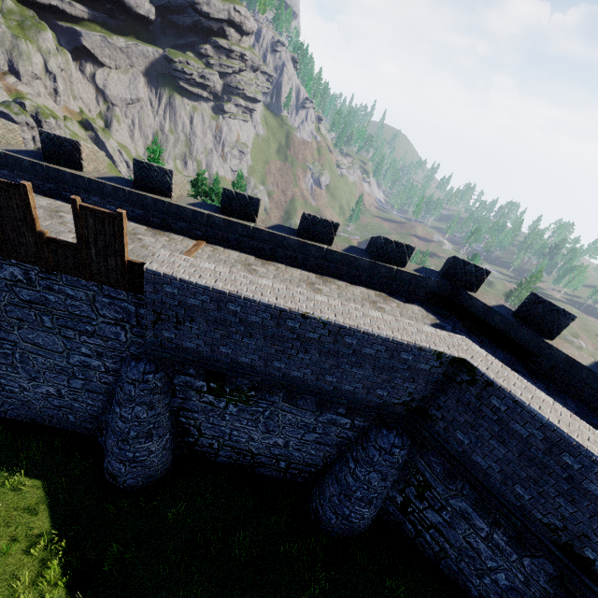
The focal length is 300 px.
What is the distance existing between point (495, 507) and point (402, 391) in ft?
12.0

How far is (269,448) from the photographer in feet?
37.8

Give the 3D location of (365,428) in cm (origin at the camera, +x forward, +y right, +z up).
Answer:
(1027, 229, -444)

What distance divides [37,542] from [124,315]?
7.47 metres

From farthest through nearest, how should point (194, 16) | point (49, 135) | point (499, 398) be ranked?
point (194, 16)
point (49, 135)
point (499, 398)

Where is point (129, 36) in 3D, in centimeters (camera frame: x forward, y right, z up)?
(6825, -3871, 5983)

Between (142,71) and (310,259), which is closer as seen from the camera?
(310,259)

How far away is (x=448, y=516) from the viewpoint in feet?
30.7

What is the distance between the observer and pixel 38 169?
989cm

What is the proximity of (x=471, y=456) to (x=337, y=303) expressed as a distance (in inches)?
211

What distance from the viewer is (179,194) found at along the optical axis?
10820mm

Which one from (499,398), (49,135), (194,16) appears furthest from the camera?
(194,16)

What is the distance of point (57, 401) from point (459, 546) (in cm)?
1452

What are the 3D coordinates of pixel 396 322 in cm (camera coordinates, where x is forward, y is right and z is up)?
(796, 260, -63)

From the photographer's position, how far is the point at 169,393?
1006cm

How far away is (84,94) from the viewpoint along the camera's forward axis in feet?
214

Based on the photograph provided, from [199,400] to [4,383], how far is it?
23.5ft

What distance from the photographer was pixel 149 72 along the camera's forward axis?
2798 inches

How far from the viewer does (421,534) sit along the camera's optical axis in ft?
33.6

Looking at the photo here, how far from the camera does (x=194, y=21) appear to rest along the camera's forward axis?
68.5 m

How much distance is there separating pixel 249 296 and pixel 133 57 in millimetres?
89459

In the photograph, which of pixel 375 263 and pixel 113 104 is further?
pixel 113 104
